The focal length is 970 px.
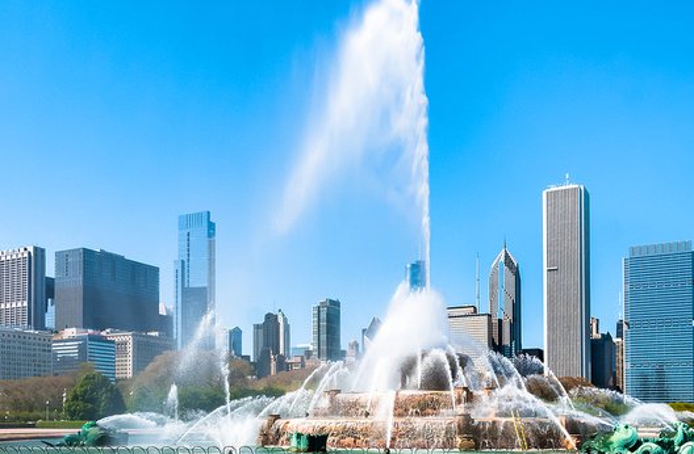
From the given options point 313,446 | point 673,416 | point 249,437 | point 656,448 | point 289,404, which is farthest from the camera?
point 673,416

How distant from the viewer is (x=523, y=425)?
3915 centimetres

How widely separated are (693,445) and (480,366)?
3180 cm

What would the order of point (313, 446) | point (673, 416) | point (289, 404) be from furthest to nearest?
point (673, 416), point (289, 404), point (313, 446)

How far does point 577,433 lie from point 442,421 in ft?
18.8

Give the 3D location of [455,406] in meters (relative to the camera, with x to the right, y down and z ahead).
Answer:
(4.75, 7.89, 42.79)

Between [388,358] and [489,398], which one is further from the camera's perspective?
[388,358]

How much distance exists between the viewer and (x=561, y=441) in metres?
39.6

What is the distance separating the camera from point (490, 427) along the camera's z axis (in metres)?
39.3

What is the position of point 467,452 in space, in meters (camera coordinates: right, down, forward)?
(4.60, 8.65, 37.40)

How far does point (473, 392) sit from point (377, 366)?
352 inches

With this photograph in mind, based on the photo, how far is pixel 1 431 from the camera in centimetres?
7145

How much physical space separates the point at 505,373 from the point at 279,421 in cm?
1861

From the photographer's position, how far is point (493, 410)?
42.2 metres

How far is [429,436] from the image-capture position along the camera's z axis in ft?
129

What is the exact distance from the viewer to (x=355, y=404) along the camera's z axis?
44398 mm

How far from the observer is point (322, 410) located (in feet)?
148

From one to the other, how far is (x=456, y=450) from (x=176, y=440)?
56.2ft

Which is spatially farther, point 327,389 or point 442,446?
point 327,389

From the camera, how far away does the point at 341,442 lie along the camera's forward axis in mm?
41081

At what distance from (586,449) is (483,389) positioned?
1090 cm

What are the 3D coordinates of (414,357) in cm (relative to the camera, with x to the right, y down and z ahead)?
(350, 680, 5049)

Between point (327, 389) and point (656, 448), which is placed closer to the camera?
point (656, 448)
